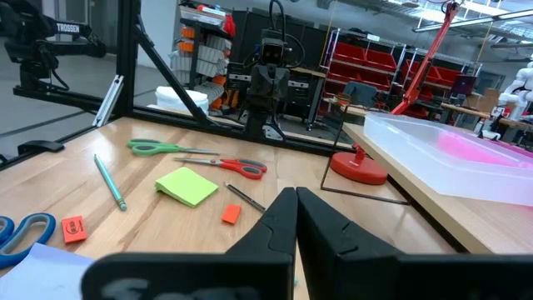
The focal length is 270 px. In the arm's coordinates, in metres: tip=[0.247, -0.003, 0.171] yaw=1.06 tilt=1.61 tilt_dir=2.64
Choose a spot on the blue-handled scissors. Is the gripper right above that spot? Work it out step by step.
Blue-handled scissors: at (10, 238)
Spot straight below the gripper: below the image
Error right in the image ≈ -0.242 m
Error up in the image ≈ 0.131 m
Image right, in the arm's axes = (cos(yaw), sin(yaw)) = (cos(1.06), sin(1.06)) = (0.489, 0.872)
Image up, in the arm's axes = (-sin(yaw), cos(yaw)) = (-0.872, 0.489)
Move = error right * image right + error up * image up = -0.242 * (0.489, 0.872) + 0.131 * (-0.872, 0.489) = (-0.233, -0.147) m
Target = tip + move = (0.247, -0.003) + (-0.233, -0.147) = (0.014, -0.150) m
Length of the move = sqrt((-0.233)^2 + (-0.147)^2) = 0.275 m
Lined up (within 0.02 m)? 0.275 >= 0.02, so no
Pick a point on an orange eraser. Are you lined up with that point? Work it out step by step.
Orange eraser: at (75, 233)
Spot straight below the gripper: below the image
Error right in the image ≈ -0.197 m
Error up in the image ≈ 0.159 m
Image right, in the arm's axes = (cos(yaw), sin(yaw)) = (cos(1.06), sin(1.06)) = (0.489, 0.872)
Image up, in the arm's axes = (-sin(yaw), cos(yaw)) = (-0.872, 0.489)
Move = error right * image right + error up * image up = -0.197 * (0.489, 0.872) + 0.159 * (-0.872, 0.489) = (-0.235, -0.094) m
Target = tip + move = (0.247, -0.003) + (-0.235, -0.094) = (0.012, -0.097) m
Length of the move = sqrt((-0.235)^2 + (-0.094)^2) = 0.253 m
Lined up (within 0.02 m)? 0.253 >= 0.02, so no
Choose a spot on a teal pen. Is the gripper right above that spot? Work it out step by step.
Teal pen: at (119, 199)
Spot straight below the gripper: below the image
Error right in the image ≈ -0.188 m
Error up in the image ≈ 0.240 m
Image right, in the arm's axes = (cos(yaw), sin(yaw)) = (cos(1.06), sin(1.06)) = (0.489, 0.872)
Image up, in the arm's axes = (-sin(yaw), cos(yaw)) = (-0.872, 0.489)
Move = error right * image right + error up * image up = -0.188 * (0.489, 0.872) + 0.240 * (-0.872, 0.489) = (-0.301, -0.047) m
Target = tip + move = (0.247, -0.003) + (-0.301, -0.047) = (-0.054, -0.050) m
Length of the move = sqrt((-0.301)^2 + (-0.047)^2) = 0.305 m
Lined up (within 0.02 m)? 0.305 >= 0.02, so no
